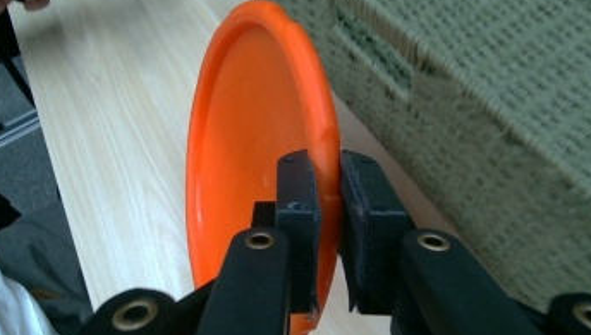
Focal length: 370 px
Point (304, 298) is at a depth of 7.8 cm.
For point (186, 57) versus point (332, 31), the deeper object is point (186, 57).
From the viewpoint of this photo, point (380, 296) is 7.9 cm away.
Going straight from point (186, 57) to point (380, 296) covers 34.7 cm.
